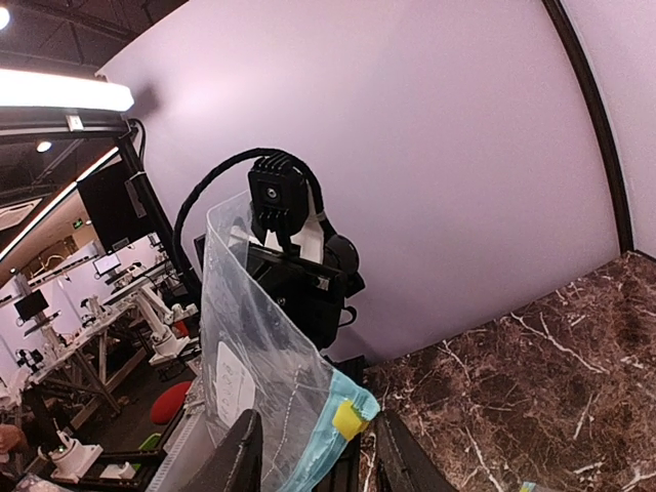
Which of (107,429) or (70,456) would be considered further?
(107,429)

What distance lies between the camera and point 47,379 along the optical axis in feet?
8.01

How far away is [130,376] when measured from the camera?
3469 mm

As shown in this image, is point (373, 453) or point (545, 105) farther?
point (545, 105)

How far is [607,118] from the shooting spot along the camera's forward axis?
1.840ft

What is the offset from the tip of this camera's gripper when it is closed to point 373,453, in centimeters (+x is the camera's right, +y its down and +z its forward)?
(9.0, 28.7, 41.0)

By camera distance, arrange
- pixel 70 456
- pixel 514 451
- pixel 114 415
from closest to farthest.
1. pixel 514 451
2. pixel 70 456
3. pixel 114 415

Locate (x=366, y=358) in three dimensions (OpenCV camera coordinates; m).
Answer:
(0.113, 0.262, 0.795)

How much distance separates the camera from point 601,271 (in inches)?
23.92

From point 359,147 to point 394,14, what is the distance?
29.1 centimetres

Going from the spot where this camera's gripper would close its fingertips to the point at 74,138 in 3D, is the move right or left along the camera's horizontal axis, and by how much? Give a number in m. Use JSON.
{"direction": "left", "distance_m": 0.462}

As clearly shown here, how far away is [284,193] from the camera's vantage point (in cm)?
23.2

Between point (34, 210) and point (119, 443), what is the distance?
331.9cm

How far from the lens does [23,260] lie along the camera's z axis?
3.33m

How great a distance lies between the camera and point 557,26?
541mm

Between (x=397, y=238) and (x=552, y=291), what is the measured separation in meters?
0.38

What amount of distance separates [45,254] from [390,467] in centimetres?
494.1

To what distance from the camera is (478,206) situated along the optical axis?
67.4cm

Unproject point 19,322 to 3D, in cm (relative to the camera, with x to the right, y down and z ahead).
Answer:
(-287.0, 72.5, 248.0)

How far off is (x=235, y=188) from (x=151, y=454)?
2.205 feet

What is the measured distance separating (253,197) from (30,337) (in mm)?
3658

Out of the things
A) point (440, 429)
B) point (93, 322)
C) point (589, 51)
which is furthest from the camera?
point (93, 322)

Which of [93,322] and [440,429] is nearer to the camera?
[440,429]

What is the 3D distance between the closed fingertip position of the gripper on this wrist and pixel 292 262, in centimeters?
17.9

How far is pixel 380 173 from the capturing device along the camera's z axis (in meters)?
0.68

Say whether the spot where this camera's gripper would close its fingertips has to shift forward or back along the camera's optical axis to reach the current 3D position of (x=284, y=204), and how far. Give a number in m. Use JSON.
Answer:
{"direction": "forward", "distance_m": 0.144}

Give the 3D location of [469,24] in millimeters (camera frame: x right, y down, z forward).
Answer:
(312, -458, 576)
